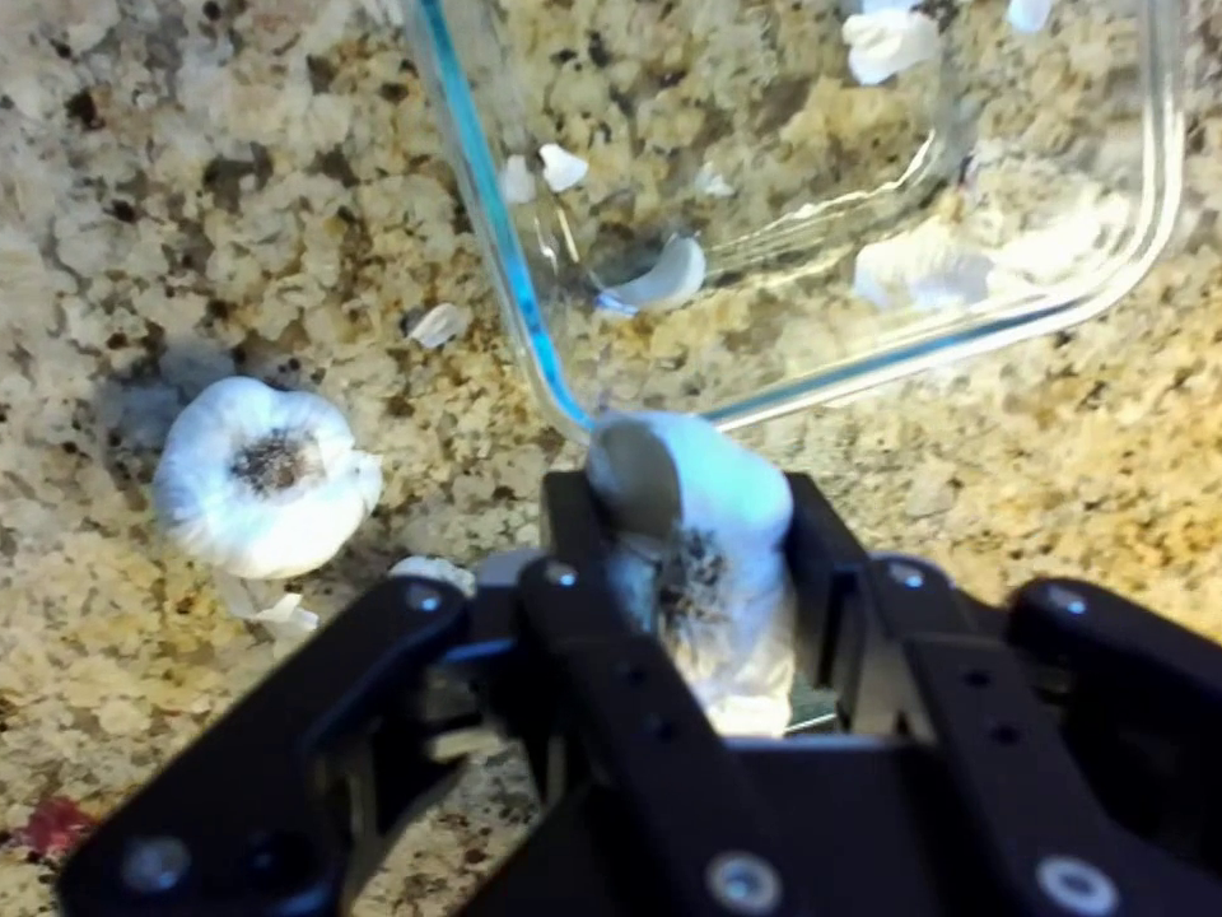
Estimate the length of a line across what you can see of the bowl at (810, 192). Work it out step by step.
Real span ≈ 21.8 cm
Edges: (471, 219), (1172, 219)
Apparent span = 1172 - 471 = 701 px
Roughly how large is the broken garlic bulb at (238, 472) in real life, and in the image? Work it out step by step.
Real span ≈ 6.0 cm
Edges: (164, 448), (365, 515)
Apparent span = √((365 - 164)² + (515 - 448)²) = 212 px
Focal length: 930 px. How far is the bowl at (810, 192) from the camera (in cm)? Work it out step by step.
Distance = focal length · real span / apparent span = 930 · 21.8 / 701 = 28.9 cm
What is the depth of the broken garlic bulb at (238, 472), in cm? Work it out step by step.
Distance = focal length · real span / apparent span = 930 · 6.0 / 212 = 26.3 cm
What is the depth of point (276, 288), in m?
0.28
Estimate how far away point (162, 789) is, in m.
0.09
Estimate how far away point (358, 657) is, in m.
0.11
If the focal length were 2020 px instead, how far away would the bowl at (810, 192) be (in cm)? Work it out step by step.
Distance = focal length · real span / apparent span = 2020 · 21.8 / 701 = 62.8 cm
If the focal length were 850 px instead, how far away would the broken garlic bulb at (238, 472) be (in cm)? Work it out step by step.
Distance = focal length · real span / apparent span = 850 · 6.0 / 212 = 24.1 cm
